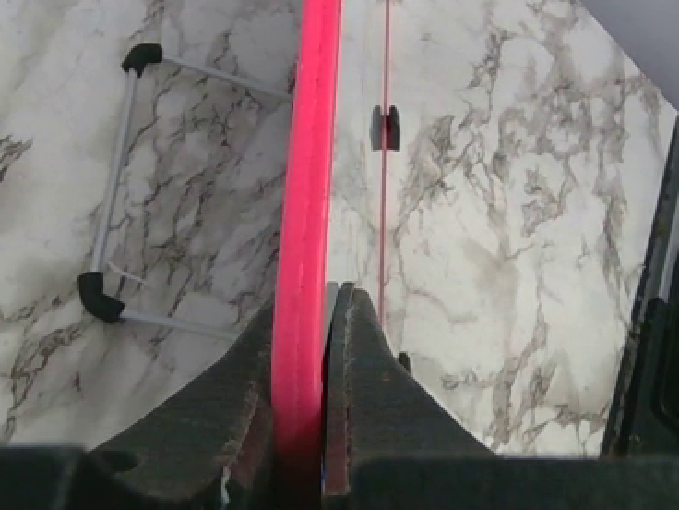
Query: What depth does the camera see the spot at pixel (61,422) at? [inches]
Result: About 13.0 in
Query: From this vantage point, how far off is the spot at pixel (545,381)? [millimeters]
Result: About 520 mm
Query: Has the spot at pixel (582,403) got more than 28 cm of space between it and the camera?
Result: Yes
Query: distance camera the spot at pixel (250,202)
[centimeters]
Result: About 43.1 cm
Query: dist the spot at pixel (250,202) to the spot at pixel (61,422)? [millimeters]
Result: About 153 mm
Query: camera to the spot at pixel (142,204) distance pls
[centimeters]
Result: About 39.2 cm
